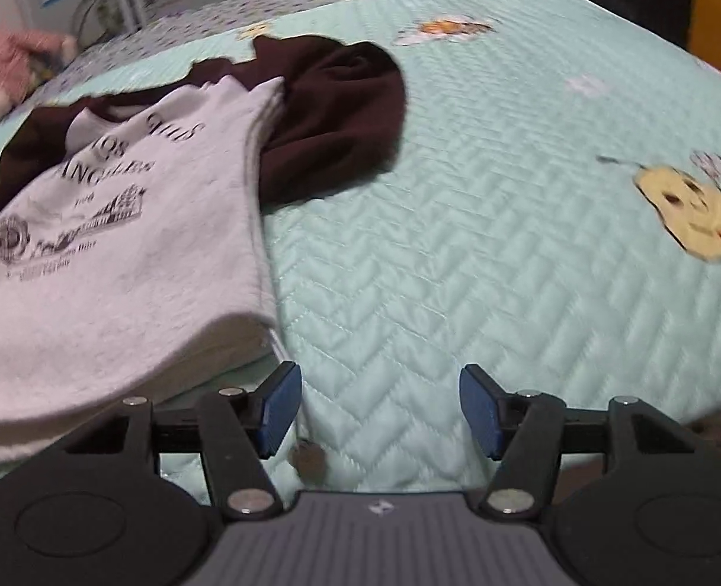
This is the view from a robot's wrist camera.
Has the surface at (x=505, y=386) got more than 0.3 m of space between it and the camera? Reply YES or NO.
NO.

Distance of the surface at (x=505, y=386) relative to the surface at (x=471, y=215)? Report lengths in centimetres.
About 11.3 cm apart.

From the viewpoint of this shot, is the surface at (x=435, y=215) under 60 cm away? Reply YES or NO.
YES.

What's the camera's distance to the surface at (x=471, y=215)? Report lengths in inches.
Roughly 9.7 in from the viewpoint.

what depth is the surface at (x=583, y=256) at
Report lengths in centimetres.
20.9 cm from the camera.

